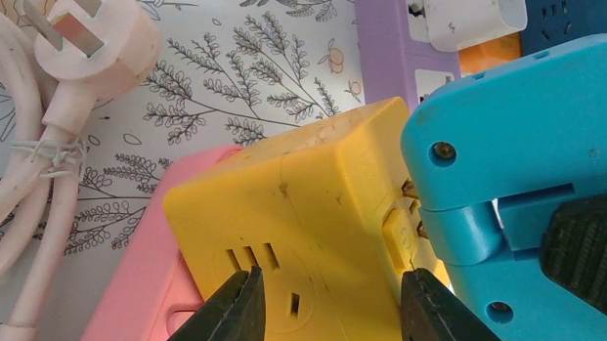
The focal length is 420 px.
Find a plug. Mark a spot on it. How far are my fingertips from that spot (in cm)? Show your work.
Where the fingertips would meet: at (331, 292), depth: about 9.5 cm
Plug: at (98, 40), depth: about 12.9 cm
Forward = object depth - fingertip depth = 12.9 - 9.5 = 3.4 cm
Right of the fingertips: about -7.1 cm
Down from the fingertips: about -6.5 cm
Distance = sqrt(forward^2 + right^2 + down^2) = sqrt(3.4^2 + (-7.1)^2 + (-6.5)^2) = 10.2 cm
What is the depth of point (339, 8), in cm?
23.5
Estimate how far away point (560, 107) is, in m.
0.081
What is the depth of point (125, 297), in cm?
11.7
